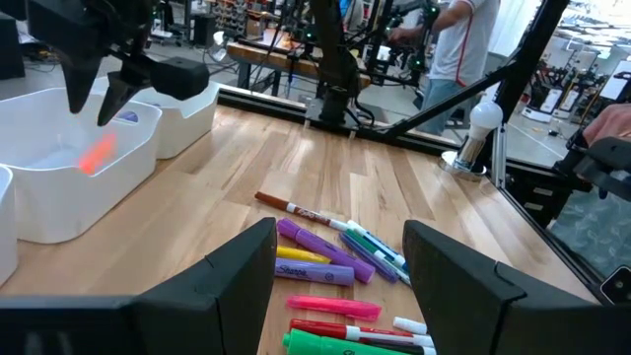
In the end effector's own frame, reaching the yellow highlighter marker seen at <290, 252> takes a move of 4 cm to the left, 13 cm down and 19 cm forward.
The along-axis distance from the fingertips to the red marker seen at <336, 330> works out to 11 cm.
The side of the gripper that the purple marker seen at <288, 228> is on is the left.
